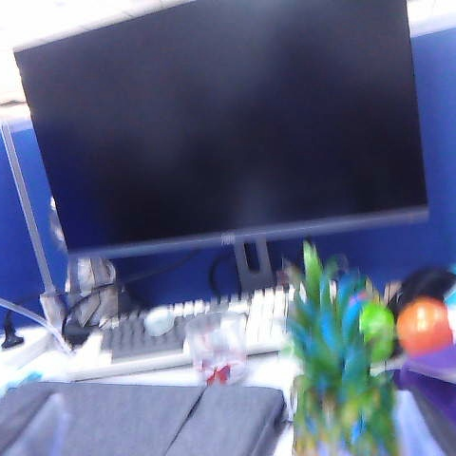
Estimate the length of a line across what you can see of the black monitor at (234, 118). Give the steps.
Real size ≈ 60.6 cm
Edges: (38, 141), (415, 98)
Size in the image = sqrt((415 - 38)^2 + (141 - 98)^2) = 379 px
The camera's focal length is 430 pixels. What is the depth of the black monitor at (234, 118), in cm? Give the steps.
Distance from the camera = focal length * real size / size in the image = 430 * 60.6 / 379 = 68.8 cm
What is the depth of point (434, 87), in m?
0.690
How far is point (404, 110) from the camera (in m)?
0.588
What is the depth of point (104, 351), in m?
0.705
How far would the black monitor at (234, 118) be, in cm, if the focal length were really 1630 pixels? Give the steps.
Distance from the camera = focal length * real size / size in the image = 1630 * 60.6 / 379 = 260.6 cm
